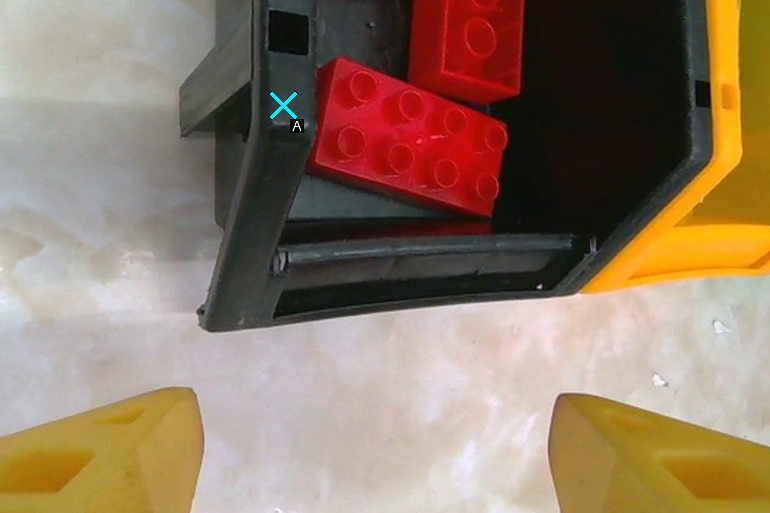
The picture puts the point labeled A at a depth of 9.2 cm.
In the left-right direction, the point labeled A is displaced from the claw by 1.5 cm to the left.
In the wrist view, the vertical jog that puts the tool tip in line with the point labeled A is 4.7 cm up.
